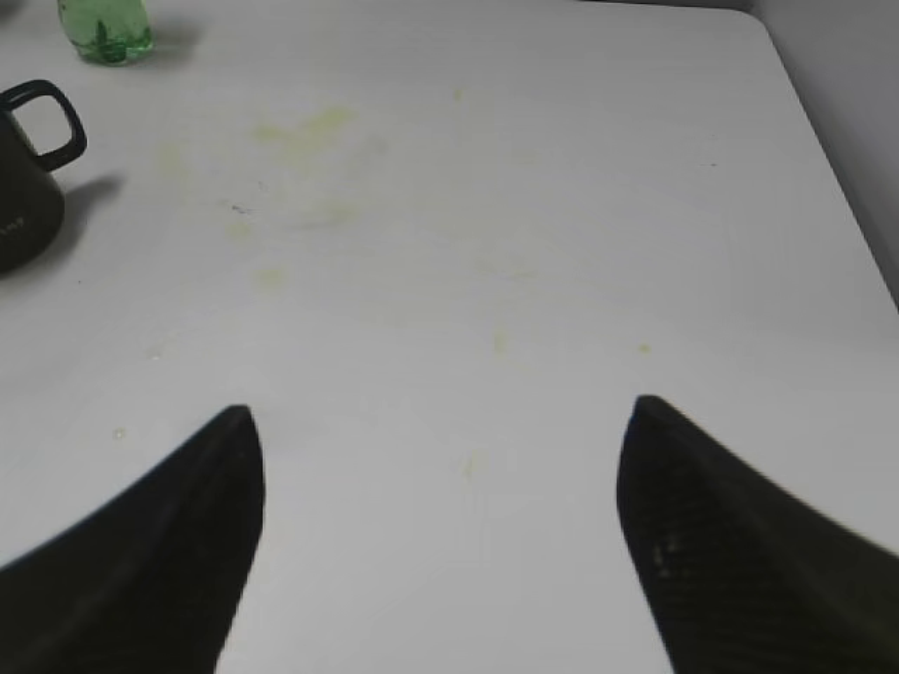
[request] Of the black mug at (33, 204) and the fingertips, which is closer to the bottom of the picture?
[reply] The fingertips are closer to the bottom edge than the black mug at (33, 204).
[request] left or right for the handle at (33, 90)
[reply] That's left.
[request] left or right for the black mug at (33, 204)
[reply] That's left.
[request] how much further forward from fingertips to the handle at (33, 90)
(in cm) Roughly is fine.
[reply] 31 centimeters ahead.
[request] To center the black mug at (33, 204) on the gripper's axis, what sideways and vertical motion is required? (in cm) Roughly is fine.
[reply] Shift 23 centimeters to the left and 3 centimeters down.
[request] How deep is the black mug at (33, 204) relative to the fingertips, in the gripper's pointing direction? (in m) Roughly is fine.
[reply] That'd be 0.29 meters.
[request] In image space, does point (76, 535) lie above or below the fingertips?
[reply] Point (76, 535) appears below the fingertips in the photo.
